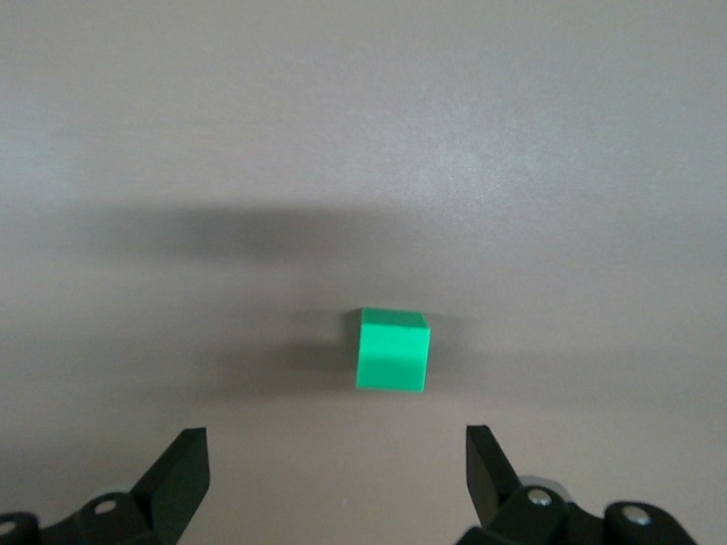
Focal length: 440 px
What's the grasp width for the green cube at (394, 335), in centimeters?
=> approx. 3.5 cm
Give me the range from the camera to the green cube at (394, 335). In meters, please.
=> approx. 0.223 m
